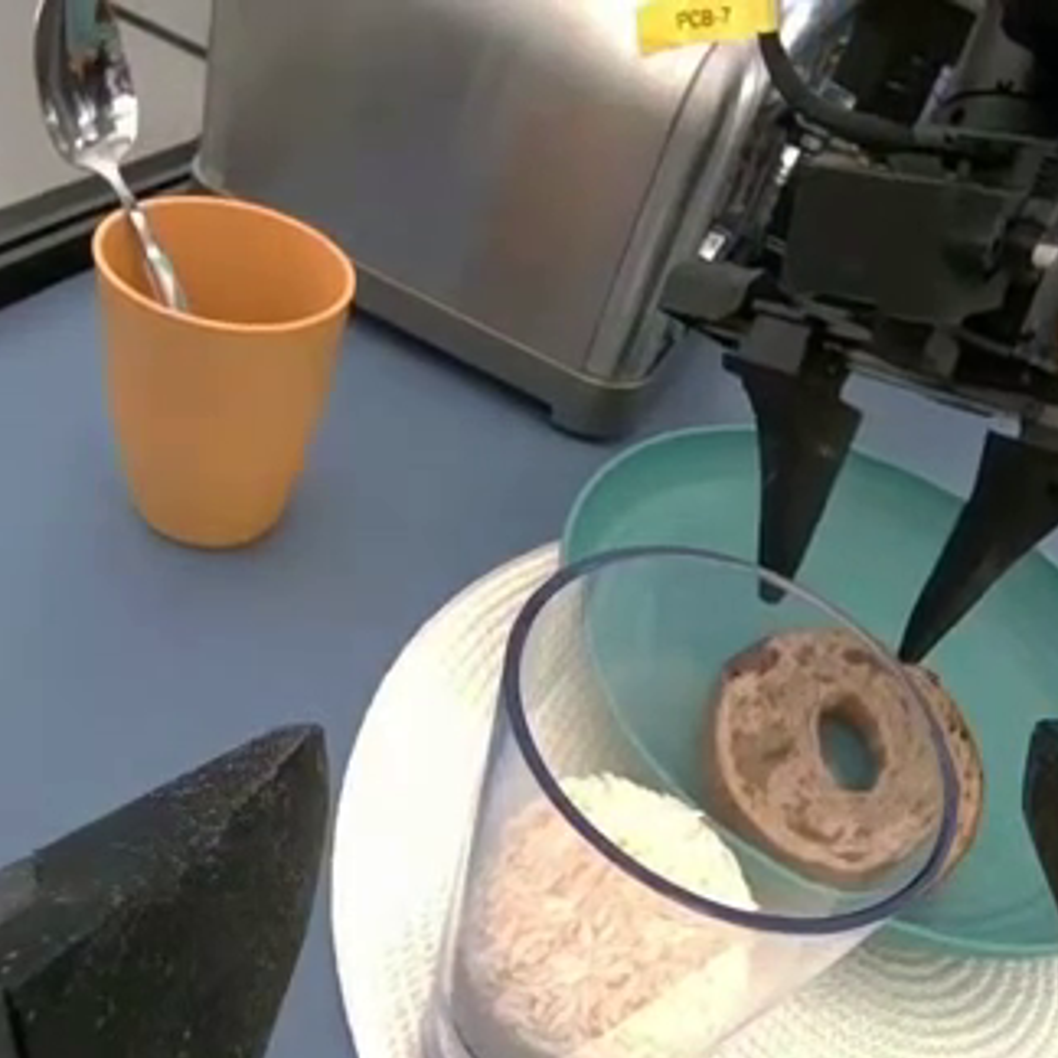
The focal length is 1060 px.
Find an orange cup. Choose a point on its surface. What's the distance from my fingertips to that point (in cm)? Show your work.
Where the fingertips would meet: pixel (671, 783), depth ≈ 11.0 cm
Orange cup: pixel (217, 360), depth ≈ 32.2 cm
Forward = object depth - fingertip depth = 32.2 - 11.0 = 21.2 cm
Right of the fingertips ≈ -11.9 cm
Down from the fingertips ≈ -9.1 cm
Straight-line distance = √(forward² + right² + down²) = √(21.2² + (-11.9)² + (-9.1)²) = 26.0 cm
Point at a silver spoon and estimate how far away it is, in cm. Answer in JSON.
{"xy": [96, 96], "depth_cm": 31.3}
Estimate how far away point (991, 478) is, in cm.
29.3
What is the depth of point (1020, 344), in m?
0.283
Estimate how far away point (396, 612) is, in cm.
39.2
